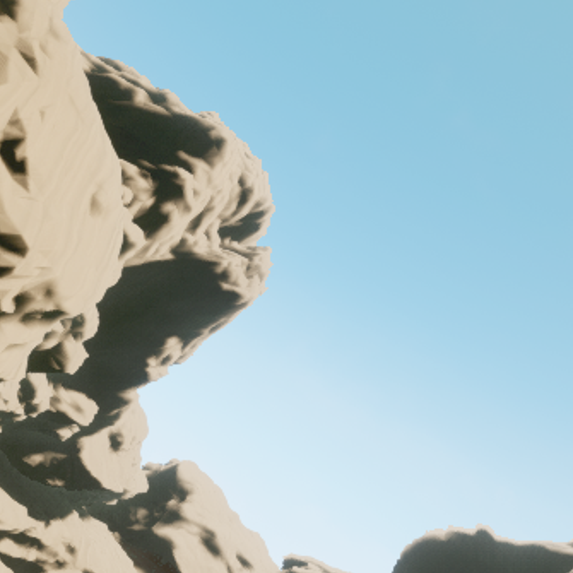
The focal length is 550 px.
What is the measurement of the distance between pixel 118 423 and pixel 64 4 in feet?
139

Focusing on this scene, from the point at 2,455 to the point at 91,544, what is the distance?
1384cm

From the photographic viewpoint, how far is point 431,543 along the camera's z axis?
222ft

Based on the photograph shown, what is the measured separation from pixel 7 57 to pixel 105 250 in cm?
911

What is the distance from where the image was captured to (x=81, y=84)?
2263cm

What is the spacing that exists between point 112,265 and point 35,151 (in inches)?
310

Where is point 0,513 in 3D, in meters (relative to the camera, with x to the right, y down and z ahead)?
(-22.67, 18.02, 41.28)

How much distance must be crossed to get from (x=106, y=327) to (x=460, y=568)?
1889 inches

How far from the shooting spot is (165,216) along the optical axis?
41448 mm

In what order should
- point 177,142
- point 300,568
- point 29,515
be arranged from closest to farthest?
point 177,142
point 29,515
point 300,568

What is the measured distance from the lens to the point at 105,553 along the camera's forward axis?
58595mm

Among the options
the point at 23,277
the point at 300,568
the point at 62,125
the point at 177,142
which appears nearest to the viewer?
the point at 23,277

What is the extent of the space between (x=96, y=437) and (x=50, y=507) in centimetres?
819

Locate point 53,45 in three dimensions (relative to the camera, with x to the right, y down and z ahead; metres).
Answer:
(-9.45, -9.68, 21.89)

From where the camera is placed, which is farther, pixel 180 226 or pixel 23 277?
pixel 180 226

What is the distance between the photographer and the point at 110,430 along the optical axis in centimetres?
6176

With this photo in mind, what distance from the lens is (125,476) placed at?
198 feet

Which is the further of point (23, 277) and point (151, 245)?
point (151, 245)

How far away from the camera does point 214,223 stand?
51.2 meters

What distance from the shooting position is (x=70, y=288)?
70.7 feet

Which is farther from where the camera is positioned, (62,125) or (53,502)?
(53,502)

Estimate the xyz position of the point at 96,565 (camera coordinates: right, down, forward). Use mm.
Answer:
(-19982, 29196, 55000)

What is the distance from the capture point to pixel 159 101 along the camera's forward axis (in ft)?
143
